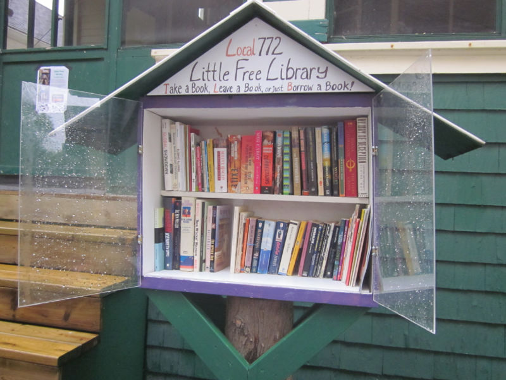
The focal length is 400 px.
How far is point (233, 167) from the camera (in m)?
1.726
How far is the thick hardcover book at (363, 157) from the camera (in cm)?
153.2
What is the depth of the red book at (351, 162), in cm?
156.4
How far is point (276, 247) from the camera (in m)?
1.660
